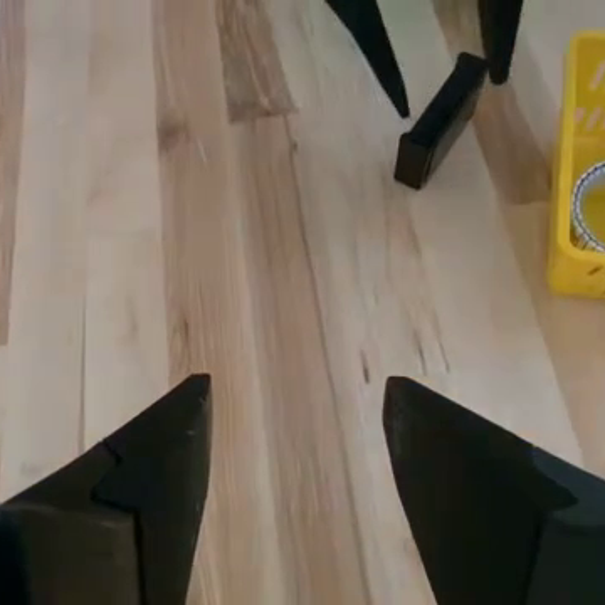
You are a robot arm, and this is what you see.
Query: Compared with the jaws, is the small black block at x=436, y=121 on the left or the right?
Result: Right
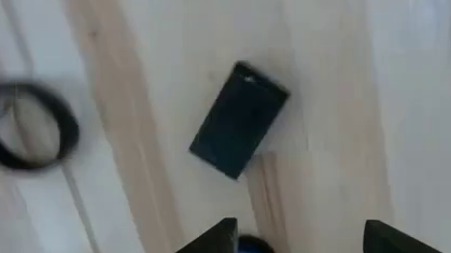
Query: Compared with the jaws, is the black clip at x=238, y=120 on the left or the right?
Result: Left
